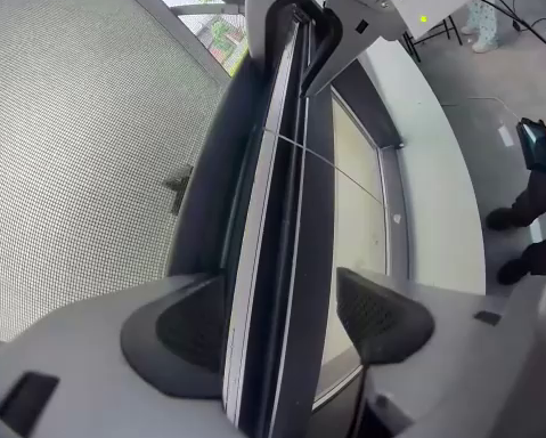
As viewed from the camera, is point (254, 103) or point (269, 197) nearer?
point (254, 103)

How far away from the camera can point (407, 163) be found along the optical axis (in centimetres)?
64.1

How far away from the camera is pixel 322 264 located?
175mm

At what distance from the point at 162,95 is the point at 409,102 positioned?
1.129 metres

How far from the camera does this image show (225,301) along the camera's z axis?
0.095m

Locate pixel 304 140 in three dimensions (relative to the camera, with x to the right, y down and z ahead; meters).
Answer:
(0.033, -0.081, 0.164)

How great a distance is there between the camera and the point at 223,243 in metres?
0.104

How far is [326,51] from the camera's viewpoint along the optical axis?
100mm

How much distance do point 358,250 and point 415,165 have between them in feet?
1.550

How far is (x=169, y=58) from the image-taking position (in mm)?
299

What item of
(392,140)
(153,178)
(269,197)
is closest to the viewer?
(269,197)

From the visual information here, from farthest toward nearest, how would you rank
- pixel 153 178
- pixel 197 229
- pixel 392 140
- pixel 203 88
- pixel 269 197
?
pixel 392 140 > pixel 203 88 > pixel 153 178 > pixel 269 197 > pixel 197 229

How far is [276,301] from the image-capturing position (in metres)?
0.136

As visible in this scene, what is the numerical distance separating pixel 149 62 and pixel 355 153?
0.763 meters

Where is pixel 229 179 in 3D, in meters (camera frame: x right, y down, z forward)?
(-0.028, -0.025, 0.106)

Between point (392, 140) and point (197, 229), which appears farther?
point (392, 140)

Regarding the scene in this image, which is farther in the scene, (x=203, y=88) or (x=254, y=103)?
(x=203, y=88)

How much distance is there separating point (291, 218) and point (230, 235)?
0.061m

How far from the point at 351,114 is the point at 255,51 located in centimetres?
60.7

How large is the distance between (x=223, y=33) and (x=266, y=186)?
1.870ft

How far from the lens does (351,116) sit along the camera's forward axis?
22.18 inches

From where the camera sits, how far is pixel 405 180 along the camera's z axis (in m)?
0.644

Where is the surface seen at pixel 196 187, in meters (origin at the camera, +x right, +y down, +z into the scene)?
(-0.044, -0.017, 0.094)
